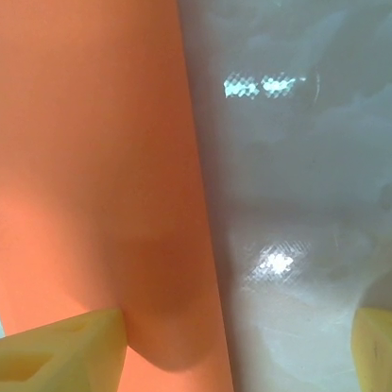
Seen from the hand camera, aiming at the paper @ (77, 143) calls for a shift up.
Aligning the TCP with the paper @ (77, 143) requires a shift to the left.
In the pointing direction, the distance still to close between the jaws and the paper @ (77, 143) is 1.9cm.
